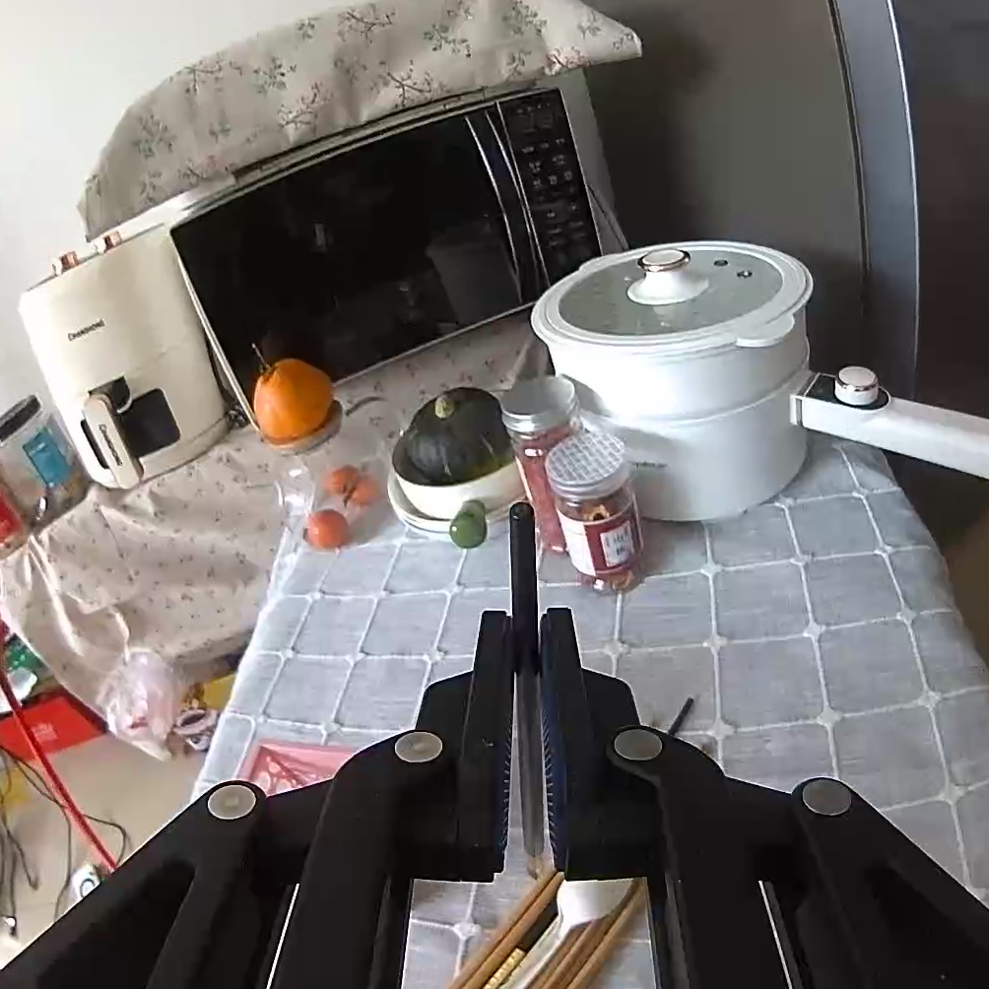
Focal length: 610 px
[INFO] estimated width of the red-labelled jar seen at (587, 466): 6 centimetres
[INFO] the red-labelled jar seen at (587, 466) length estimate: 13 centimetres
